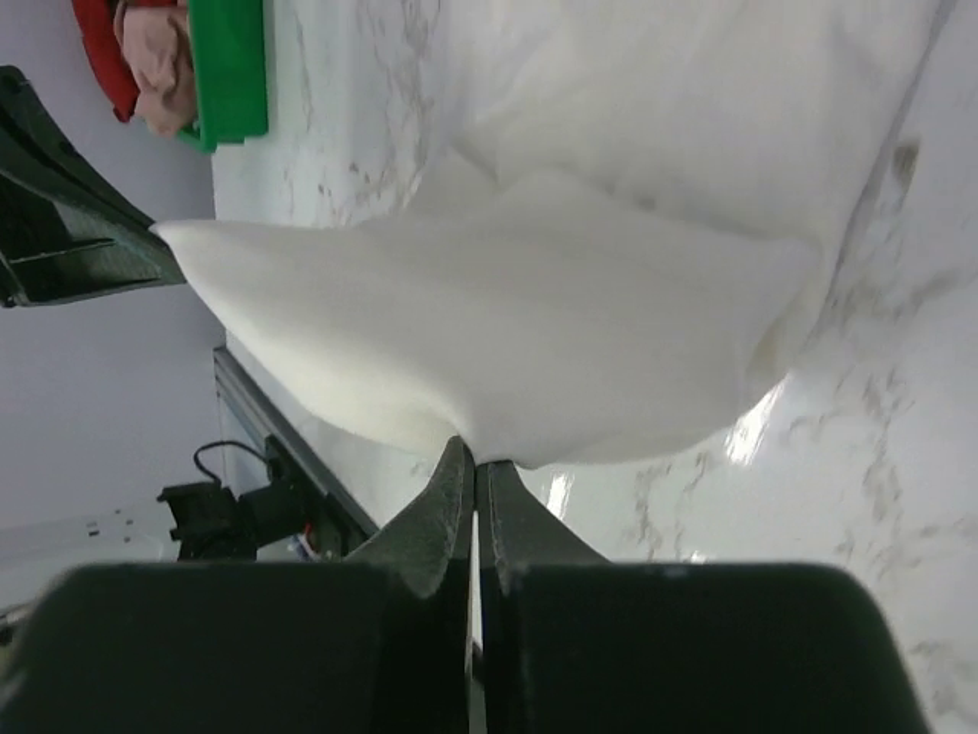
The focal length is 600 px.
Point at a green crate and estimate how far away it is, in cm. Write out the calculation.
Position in the image: (226, 69)
Edges: (196, 76), (266, 76)
Span in pixels = 266 - 196 = 70 px
Real span ≈ 6.0 cm
Depth = focal length * real span / span in pixels = 600 * 6.0 / 70 = 51.4 cm
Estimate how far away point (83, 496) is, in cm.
83.9
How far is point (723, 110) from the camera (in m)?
0.223
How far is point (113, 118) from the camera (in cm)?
66.4
